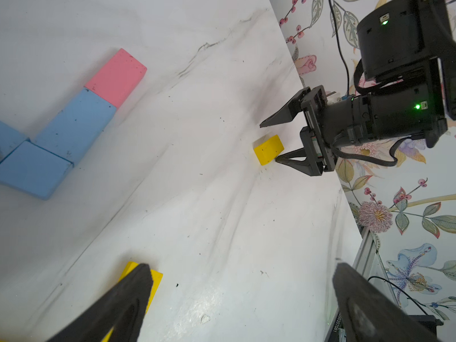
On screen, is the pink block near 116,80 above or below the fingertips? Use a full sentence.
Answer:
The pink block near 116,80 appears above the fingertips in the shot.
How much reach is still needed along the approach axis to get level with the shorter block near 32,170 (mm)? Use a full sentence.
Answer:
Along the tool axis, the shorter block near 32,170 sits beyond the tool tip by 57 mm.
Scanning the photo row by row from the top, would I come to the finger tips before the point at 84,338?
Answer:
Yes.
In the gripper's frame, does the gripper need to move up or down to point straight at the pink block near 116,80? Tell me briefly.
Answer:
Move the gripper up.
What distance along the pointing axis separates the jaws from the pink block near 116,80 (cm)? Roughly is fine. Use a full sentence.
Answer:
The approach-axis offset between the TCP and the pink block near 116,80 is 14 cm.
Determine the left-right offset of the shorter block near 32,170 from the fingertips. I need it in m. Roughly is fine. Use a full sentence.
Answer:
To be in line with the shorter block near 32,170, the fingertips should slide 0.15 m left.
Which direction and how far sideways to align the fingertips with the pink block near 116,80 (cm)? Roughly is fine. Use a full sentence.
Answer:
Seen from the wrist camera, the pink block near 116,80 is offset from the fingertips by 13 cm left.
